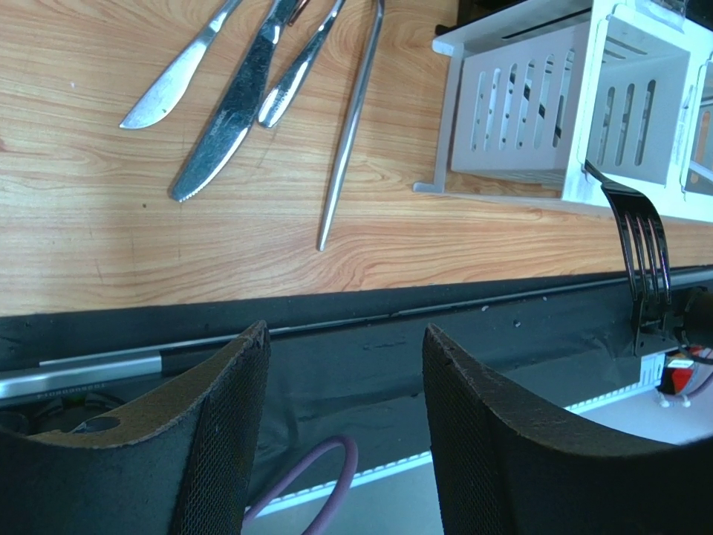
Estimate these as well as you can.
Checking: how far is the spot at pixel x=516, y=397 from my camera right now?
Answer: 0.090 m
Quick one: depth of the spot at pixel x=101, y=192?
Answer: 0.260 m
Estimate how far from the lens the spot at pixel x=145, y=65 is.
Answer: 0.259 m
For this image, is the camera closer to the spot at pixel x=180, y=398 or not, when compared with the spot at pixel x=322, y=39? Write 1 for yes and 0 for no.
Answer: 1
